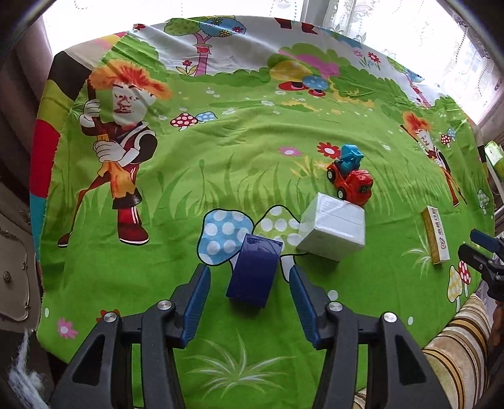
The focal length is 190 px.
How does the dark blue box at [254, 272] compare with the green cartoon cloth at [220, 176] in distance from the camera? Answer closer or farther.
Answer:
closer
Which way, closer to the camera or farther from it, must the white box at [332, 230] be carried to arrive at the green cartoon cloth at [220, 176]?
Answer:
farther
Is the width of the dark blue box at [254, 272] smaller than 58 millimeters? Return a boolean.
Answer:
true
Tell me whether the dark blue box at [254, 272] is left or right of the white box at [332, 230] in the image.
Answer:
left
